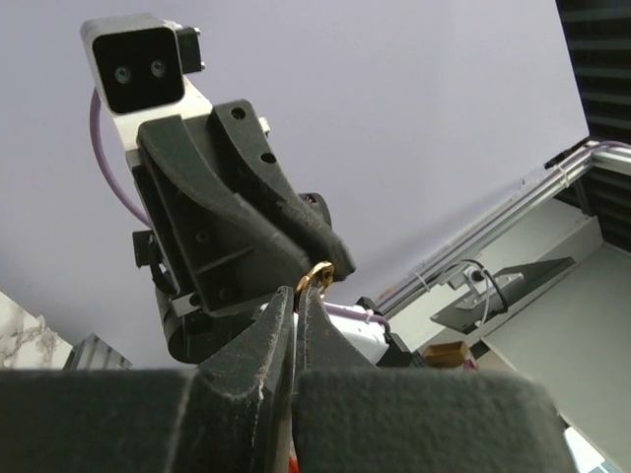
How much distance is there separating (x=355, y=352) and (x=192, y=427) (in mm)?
56

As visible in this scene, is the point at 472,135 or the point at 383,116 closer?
the point at 383,116

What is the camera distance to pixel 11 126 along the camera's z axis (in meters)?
0.569

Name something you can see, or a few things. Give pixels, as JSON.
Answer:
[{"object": "gold ring", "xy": [318, 275]}]

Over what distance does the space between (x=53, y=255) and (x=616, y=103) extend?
2730mm

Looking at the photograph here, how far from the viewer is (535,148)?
778 millimetres

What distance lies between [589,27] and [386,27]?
2.047 meters

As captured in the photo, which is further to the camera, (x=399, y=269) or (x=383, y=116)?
(x=399, y=269)

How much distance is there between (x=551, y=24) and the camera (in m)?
0.684

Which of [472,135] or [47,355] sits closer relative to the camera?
[47,355]

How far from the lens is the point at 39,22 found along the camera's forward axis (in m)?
0.536

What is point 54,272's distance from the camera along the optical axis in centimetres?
65.5

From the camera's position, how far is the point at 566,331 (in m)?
2.722

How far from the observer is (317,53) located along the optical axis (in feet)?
2.047

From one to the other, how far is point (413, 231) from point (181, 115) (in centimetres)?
61.1

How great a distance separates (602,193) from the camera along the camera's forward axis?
8.949 ft

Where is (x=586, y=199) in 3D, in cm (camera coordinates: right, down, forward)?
(184.6, -25.2, 287.7)

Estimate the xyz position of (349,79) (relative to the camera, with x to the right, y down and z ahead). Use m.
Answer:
(0.052, -0.239, 0.649)
